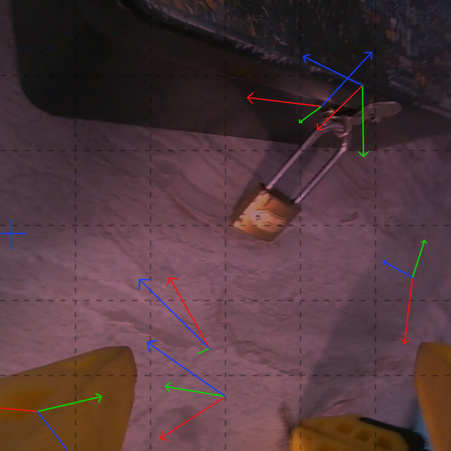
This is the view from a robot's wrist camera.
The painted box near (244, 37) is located 86 mm from the end effector's fingertips.
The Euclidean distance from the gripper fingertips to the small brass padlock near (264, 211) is 104 mm.
